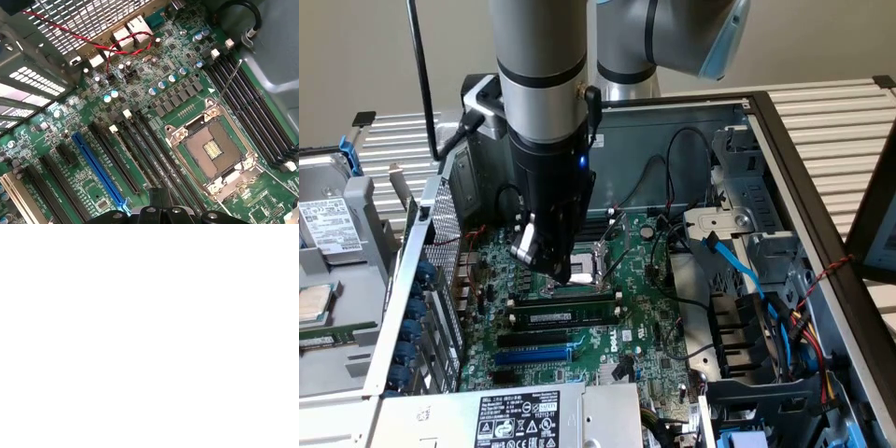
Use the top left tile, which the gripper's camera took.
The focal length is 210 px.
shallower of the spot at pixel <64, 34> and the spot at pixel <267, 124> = The spot at pixel <64, 34>.
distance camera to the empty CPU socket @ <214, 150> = 23.3 centimeters.
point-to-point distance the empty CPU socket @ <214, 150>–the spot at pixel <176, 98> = 7.3 centimeters.
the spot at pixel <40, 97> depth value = 19.6 centimeters.
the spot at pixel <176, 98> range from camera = 22.7 centimeters.
